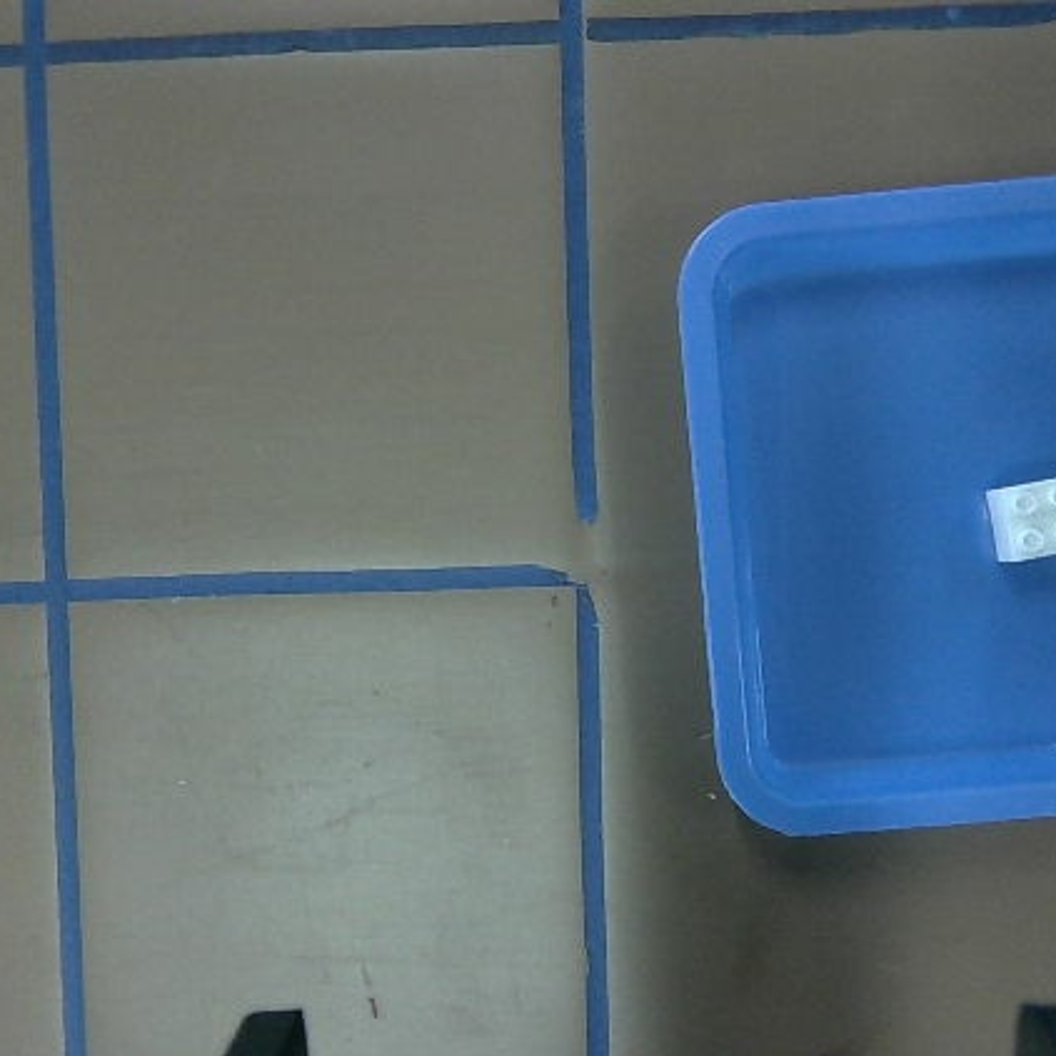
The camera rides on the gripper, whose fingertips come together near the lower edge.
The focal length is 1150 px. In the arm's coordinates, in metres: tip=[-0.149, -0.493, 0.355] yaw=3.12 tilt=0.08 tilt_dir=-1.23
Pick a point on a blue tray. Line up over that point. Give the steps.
Blue tray: pixel (902, 350)
Where the gripper would land: (628, 704)
Error right in the image ≈ 0.122 m
Error up in the image ≈ 0.157 m
Image right, in the arm's axes = (cos(yaw), sin(yaw)) = (cos(3.12), sin(3.12)) = (-1.000, 0.022)
Image up, in the arm's axes = (-sin(yaw), cos(yaw)) = (-0.022, -1.000)
Move = error right × image right + error up × image up = 0.122 × (-1.000, 0.022) + 0.157 × (-0.022, -1.000) = (-0.125, -0.154) m
Target = tip + move = (-0.149, -0.493) + (-0.125, -0.154) = (-0.274, -0.647) m
Length of the move = √((-0.125)² + (-0.154)²) = 0.198 m
Already lined up (within 0.02 m)? 0.198 ≥ 0.02, so no
